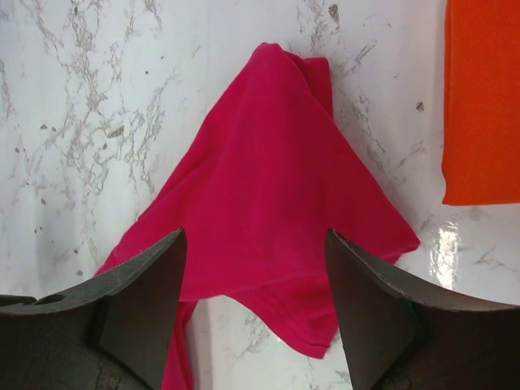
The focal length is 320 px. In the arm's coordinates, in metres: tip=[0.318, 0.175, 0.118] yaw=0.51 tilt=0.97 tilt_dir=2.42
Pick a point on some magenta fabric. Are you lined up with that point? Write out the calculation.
Magenta fabric: pixel (270, 175)
Spot straight below the gripper: (297, 229)
Offset right in the image ≈ -0.014 m
Offset up in the image ≈ 0.036 m
Image right, in the arm's axes = (cos(yaw), sin(yaw)) = (cos(0.51), sin(0.51)) = (0.873, 0.488)
Image up, in the arm's axes = (-sin(yaw), cos(yaw)) = (-0.488, 0.873)
Move = offset right * image right + offset up * image up = -0.014 * (0.873, 0.488) + 0.036 * (-0.488, 0.873) = (-0.030, 0.025) m
New position = tip + move = (0.318, 0.175) + (-0.030, 0.025) = (0.288, 0.200) m
Distance to move = sqrt((-0.030)^2 + 0.025^2) = 0.039 m
Lined up (within 0.02 m)? 0.039 >= 0.02, so no
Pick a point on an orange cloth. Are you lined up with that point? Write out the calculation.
Orange cloth: pixel (481, 166)
Spot straight below the gripper: (297, 229)
Offset right in the image ≈ 0.099 m
Offset up in the image ≈ 0.034 m
Image right, in the arm's axes = (cos(yaw), sin(yaw)) = (cos(0.51), sin(0.51)) = (0.873, 0.488)
Image up, in the arm's axes = (-sin(yaw), cos(yaw)) = (-0.488, 0.873)
Move = offset right * image right + offset up * image up = 0.099 * (0.873, 0.488) + 0.034 * (-0.488, 0.873) = (0.070, 0.078) m
New position = tip + move = (0.318, 0.175) + (0.070, 0.078) = (0.388, 0.253) m
Distance to move = sqrt(0.070^2 + 0.078^2) = 0.105 m
Lined up (within 0.02 m)? 0.105 >= 0.02, so no
